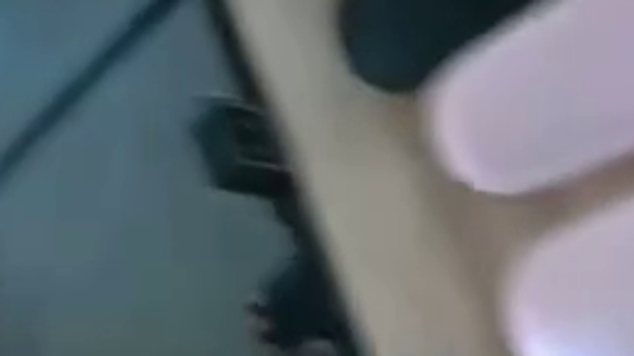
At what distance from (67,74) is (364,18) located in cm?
179.0

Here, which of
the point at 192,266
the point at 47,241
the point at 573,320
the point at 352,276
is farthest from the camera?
the point at 47,241

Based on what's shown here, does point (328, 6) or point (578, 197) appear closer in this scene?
point (578, 197)

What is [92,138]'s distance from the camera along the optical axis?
6.655 feet

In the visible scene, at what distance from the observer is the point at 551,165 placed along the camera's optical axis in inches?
15.22

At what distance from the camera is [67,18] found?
2.168 metres

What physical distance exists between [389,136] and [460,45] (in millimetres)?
62

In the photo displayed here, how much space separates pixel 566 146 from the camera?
15.11 inches

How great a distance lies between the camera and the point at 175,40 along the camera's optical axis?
187.9 centimetres

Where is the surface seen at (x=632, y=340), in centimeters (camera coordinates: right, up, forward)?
(14.1, -7.2, 34.5)

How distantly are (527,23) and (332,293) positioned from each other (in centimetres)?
17.9

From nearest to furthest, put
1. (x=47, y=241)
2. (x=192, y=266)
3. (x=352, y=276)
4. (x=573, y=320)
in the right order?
(x=573, y=320)
(x=352, y=276)
(x=192, y=266)
(x=47, y=241)

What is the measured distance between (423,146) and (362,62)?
6.8 cm

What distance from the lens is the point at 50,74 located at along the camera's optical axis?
2.182 metres

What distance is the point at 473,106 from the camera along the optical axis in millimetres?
420

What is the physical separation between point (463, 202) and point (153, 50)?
5.274 ft

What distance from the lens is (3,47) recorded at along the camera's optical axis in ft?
7.680

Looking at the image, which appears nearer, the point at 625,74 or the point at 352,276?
the point at 625,74

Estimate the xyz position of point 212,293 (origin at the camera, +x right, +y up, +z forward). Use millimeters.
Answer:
(-215, -242, 1682)

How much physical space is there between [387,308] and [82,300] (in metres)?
1.644

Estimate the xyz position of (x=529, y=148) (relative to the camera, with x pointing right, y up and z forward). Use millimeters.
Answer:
(105, 14, 396)

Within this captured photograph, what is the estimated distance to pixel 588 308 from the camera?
14.21 inches

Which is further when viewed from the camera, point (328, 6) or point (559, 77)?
point (328, 6)
